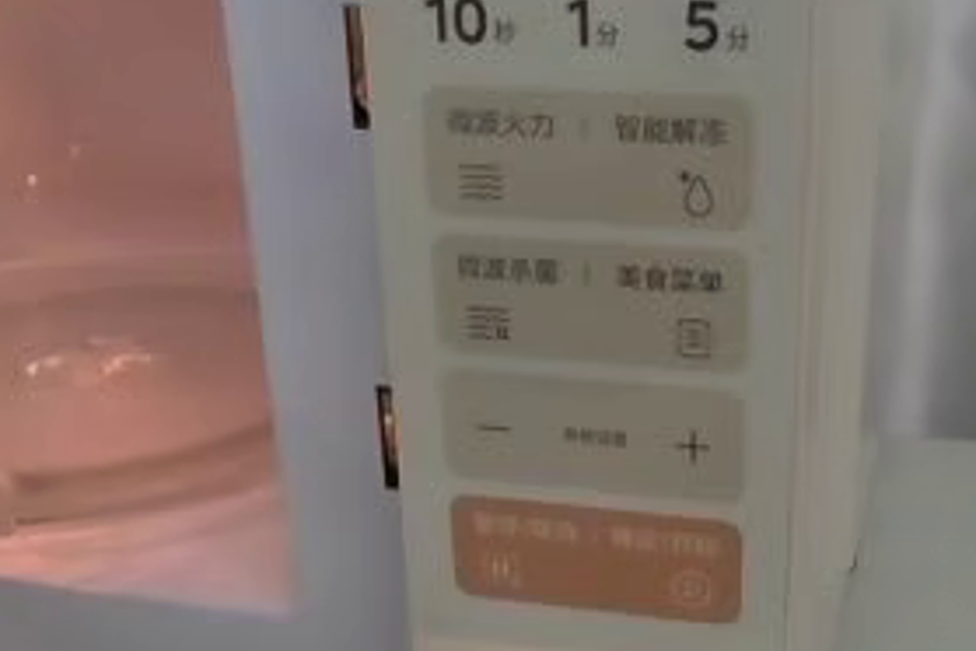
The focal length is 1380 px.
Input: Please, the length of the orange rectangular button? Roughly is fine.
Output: 2 inches.
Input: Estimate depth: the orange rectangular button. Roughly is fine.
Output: 11 inches.
